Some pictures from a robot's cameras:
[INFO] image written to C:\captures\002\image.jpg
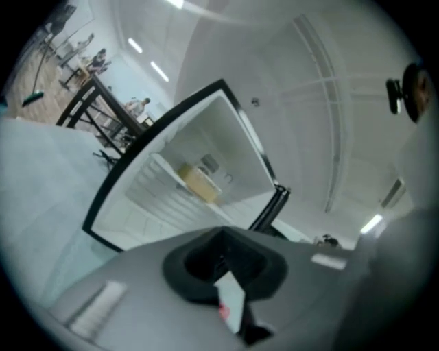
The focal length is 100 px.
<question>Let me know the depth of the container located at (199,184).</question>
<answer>0.246m</answer>
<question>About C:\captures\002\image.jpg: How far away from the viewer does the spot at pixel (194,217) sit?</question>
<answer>0.451m</answer>
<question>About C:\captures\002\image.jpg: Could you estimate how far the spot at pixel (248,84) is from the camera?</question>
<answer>1.812m</answer>
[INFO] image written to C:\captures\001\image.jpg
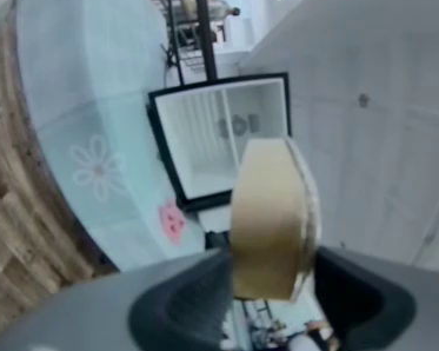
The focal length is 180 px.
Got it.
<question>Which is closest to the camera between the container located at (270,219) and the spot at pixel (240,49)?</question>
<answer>The container located at (270,219)</answer>
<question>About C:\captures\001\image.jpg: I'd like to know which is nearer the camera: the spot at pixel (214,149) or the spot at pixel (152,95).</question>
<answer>The spot at pixel (152,95)</answer>
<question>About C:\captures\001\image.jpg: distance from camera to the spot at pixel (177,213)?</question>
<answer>0.586m</answer>
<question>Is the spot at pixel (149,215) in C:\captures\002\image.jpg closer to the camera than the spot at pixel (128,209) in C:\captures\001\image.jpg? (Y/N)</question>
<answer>Y</answer>
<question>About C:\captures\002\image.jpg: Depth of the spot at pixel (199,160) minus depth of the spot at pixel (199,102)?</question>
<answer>0.232m</answer>
